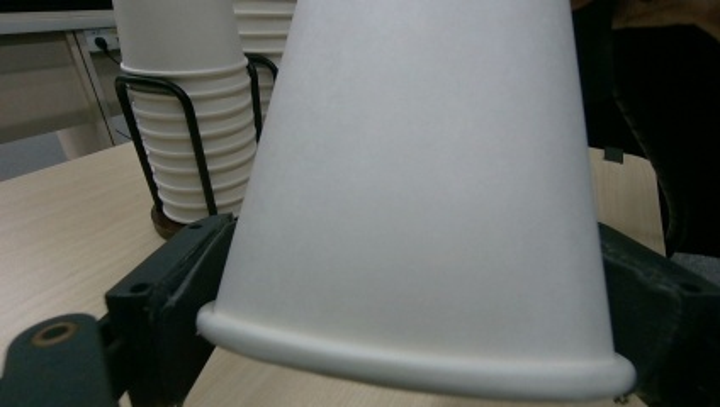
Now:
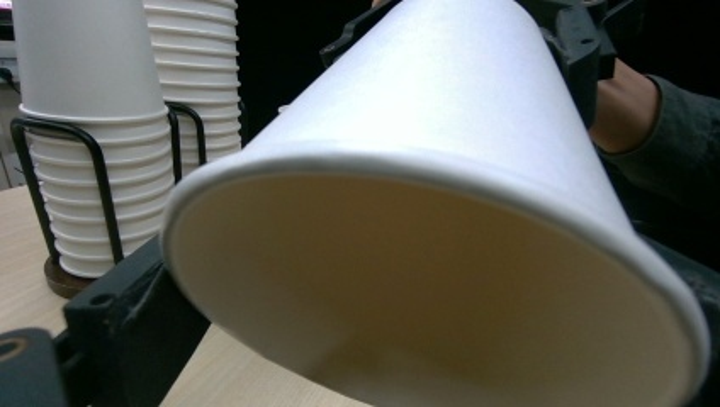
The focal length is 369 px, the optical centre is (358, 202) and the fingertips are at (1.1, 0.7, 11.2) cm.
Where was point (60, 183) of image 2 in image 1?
[159, 137]
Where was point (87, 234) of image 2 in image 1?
[184, 184]
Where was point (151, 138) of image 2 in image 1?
[234, 90]
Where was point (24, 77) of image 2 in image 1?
[123, 35]
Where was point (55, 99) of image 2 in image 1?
[149, 55]
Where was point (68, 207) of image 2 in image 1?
[167, 159]
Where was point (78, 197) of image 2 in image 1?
[175, 149]
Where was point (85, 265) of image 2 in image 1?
[183, 212]
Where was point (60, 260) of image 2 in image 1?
[163, 207]
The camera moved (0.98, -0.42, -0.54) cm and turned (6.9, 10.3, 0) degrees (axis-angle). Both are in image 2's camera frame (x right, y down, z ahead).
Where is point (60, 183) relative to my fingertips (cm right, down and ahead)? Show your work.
In image 1: (159, 137)
Lens distortion: small
With the camera's turn undone = (159, 137) rotated by (-6.9, -10.3, 0) degrees = (67, 177)
Disparity in x = 67 − 60 = 7 px, too small to triangulate
Depth ≈ 22.7 cm
Right of the camera ≈ -18.6 cm
Down from the camera ≈ -1.1 cm
From the fingertips = (right, down, depth) − fingertips = (-18.6, -1.1, 22.7) − (1.1, 0.7, 11.2) = (-19.7, -1.8, 11.5) cm
Between the fingers? no
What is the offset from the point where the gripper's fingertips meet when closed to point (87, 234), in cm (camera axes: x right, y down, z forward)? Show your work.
In image 1: (184, 184)
Lens distortion: small
With the camera's turn undone = (184, 184) rotated by (-6.9, -10.3, 0) degrees = (94, 229)
Disparity in x = 94 − 87 = 7 px, too small to triangulate
Depth ≈ 24.1 cm
Right of the camera ≈ -17.9 cm
Down from the camera ≈ 2.2 cm
From the fingertips = (right, down, depth) − fingertips = (-17.9, 2.2, 24.1) − (1.1, 0.7, 11.2) = (-19.0, 1.5, 12.9) cm
Between the fingers? no
